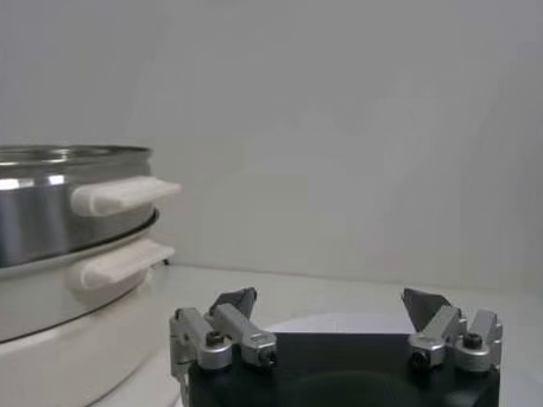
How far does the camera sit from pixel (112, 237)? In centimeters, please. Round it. 35 centimeters.
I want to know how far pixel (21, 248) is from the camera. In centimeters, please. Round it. 30 centimeters.
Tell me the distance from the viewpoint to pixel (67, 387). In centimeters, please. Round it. 33 centimeters.
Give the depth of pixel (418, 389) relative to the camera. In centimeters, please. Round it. 13 centimeters.
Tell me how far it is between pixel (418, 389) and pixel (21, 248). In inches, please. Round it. 11 inches.
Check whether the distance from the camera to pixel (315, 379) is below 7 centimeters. No.
